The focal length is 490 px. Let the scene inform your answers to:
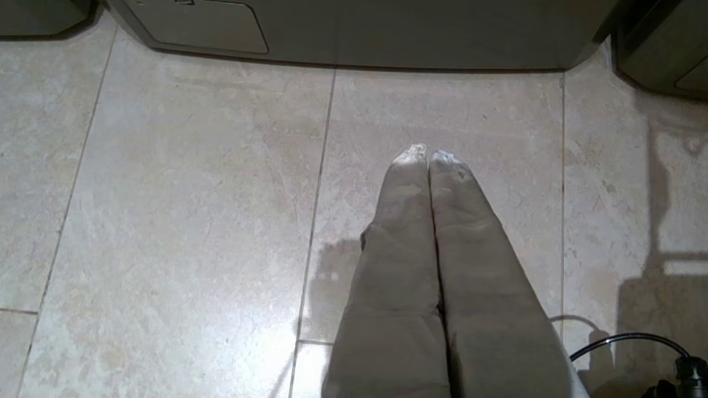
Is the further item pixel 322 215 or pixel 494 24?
pixel 322 215

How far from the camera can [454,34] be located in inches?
23.96

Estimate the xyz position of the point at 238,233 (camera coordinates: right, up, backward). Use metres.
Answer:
(-0.150, -0.044, -0.670)

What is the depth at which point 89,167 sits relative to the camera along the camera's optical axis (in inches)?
27.60

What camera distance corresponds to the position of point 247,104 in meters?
0.714

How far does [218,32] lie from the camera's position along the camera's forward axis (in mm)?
649

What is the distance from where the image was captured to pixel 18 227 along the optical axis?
0.689 meters

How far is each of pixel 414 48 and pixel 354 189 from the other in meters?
0.201

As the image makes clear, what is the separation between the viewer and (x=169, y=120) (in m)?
0.713

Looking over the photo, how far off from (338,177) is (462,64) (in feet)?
0.750

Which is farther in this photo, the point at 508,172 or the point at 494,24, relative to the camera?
the point at 508,172

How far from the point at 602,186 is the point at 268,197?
0.453 metres

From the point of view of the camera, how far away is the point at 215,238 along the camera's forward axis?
2.196ft

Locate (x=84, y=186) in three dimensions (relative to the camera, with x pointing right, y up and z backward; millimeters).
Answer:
(-361, 17, -695)

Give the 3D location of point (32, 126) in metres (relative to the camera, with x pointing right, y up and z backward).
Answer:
(-0.445, 0.100, -0.720)

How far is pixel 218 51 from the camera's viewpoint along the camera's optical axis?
69.8 cm

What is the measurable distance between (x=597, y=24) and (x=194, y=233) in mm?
567

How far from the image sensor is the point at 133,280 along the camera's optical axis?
662mm

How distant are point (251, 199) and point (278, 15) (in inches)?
9.32

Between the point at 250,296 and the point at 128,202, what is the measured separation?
211 mm

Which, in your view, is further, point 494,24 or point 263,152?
point 263,152
